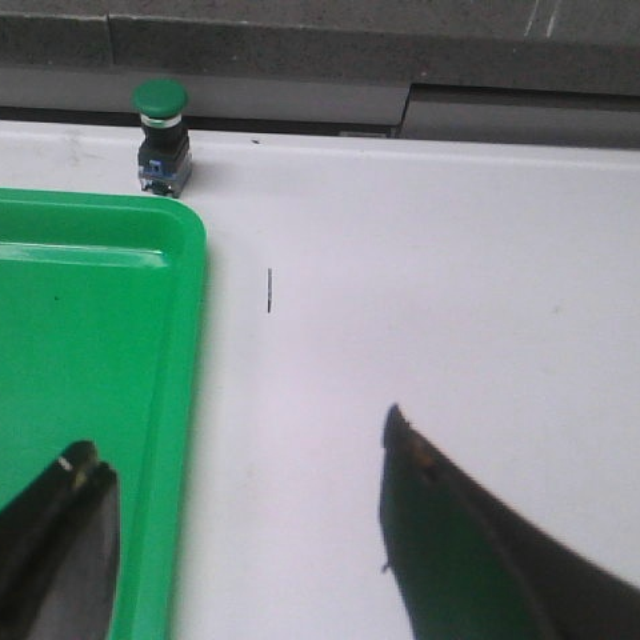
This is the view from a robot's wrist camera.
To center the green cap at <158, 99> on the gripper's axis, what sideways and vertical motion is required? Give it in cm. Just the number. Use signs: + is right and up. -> [-5.5, 4.5]
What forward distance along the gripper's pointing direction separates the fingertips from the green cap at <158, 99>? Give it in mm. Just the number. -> 360
